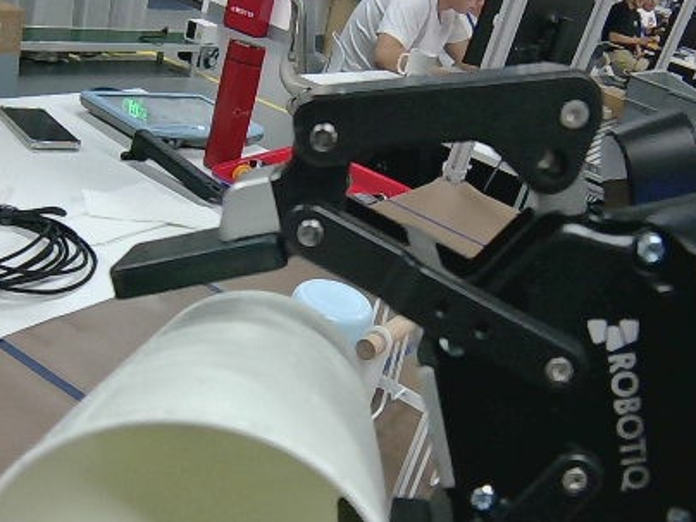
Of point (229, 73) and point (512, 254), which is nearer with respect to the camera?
point (512, 254)

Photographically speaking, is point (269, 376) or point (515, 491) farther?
point (515, 491)

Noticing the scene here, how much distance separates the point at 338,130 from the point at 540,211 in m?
0.045

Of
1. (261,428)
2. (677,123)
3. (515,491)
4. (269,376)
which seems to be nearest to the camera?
(261,428)

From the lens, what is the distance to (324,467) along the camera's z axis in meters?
0.133

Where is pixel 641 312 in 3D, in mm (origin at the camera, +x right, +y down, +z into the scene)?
(59, 10, 162)

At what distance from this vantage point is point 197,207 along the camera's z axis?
1.209 metres

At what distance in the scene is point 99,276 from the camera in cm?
95.0

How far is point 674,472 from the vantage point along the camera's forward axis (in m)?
0.171

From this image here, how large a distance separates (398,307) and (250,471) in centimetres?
6.1

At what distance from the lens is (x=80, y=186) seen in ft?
3.793

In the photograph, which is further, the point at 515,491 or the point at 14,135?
the point at 14,135

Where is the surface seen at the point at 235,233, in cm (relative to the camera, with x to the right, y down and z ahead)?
(-2.3, -0.6, 16.4)

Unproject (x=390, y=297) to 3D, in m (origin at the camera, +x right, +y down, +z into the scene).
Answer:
(0.008, 0.007, 0.159)

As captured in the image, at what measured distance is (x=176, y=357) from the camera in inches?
6.28

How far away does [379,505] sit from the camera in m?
0.145

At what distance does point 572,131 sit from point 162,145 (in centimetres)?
120.5

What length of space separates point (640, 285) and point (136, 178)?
3.815 ft

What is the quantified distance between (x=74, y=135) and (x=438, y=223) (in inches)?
24.65

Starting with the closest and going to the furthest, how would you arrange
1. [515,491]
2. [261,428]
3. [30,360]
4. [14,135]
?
1. [261,428]
2. [515,491]
3. [30,360]
4. [14,135]

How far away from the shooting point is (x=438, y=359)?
0.168 m

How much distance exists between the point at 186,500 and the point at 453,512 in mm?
62

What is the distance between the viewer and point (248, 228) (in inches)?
6.42
